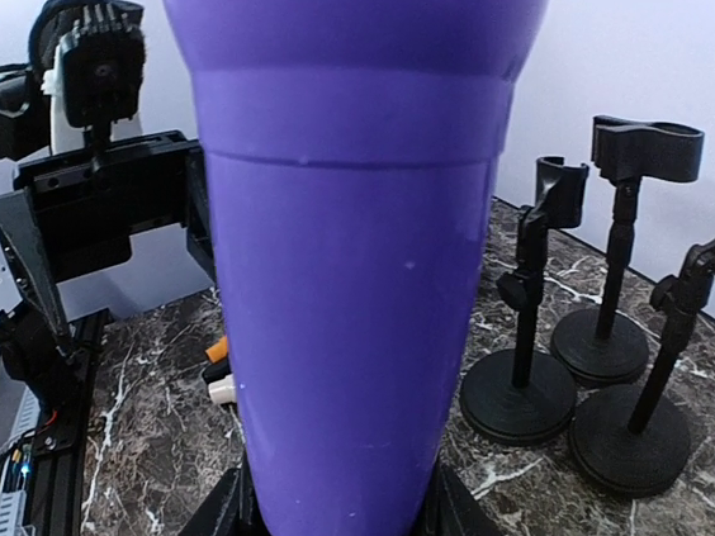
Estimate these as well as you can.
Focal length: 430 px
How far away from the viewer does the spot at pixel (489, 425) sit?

13.6 in or so.

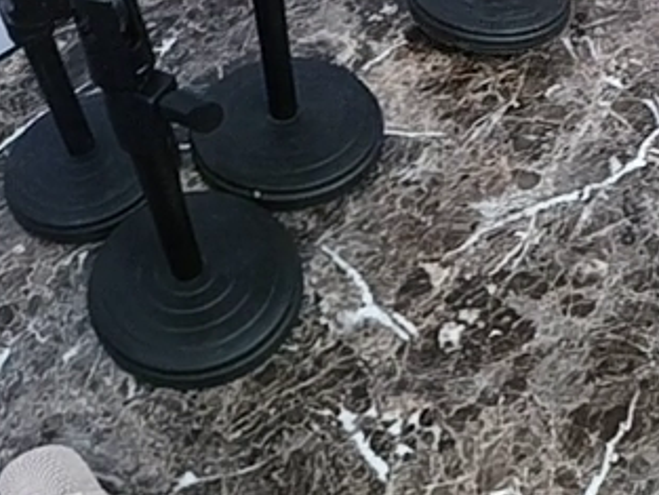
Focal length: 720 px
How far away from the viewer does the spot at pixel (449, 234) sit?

15.1 in or so.

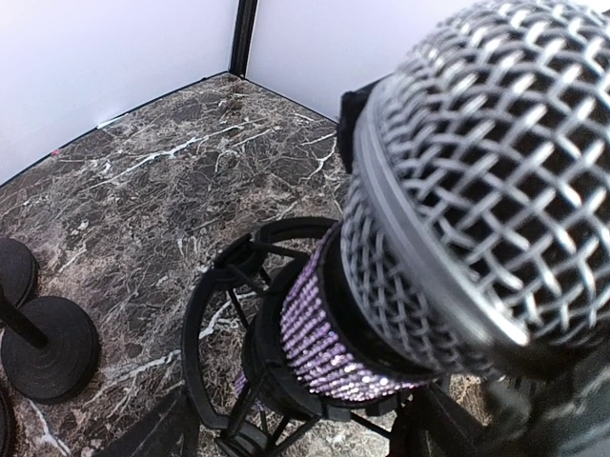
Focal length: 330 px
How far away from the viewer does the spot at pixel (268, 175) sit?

18.0 in or so.

